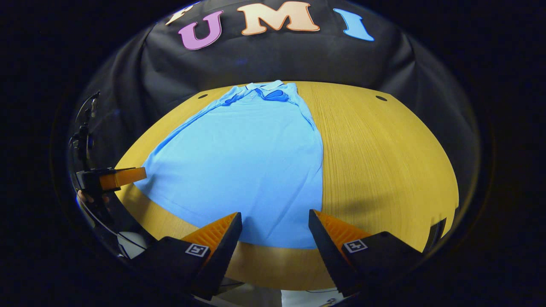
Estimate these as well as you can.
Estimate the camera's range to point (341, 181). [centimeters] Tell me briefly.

Along the camera's viewing axis, point (341, 181) is 16 cm out.

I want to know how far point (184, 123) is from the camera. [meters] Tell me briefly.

From where the picture was taken, point (184, 123) is about 0.34 m away.

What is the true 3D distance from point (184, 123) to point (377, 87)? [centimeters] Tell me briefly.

The straight-line distance between point (184, 123) and point (377, 87) is 90 cm.

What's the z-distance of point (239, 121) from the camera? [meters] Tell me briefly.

The z-distance from the camera to point (239, 121) is 0.31 m.

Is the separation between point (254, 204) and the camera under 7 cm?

Nope.

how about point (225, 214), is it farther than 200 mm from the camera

Nope.

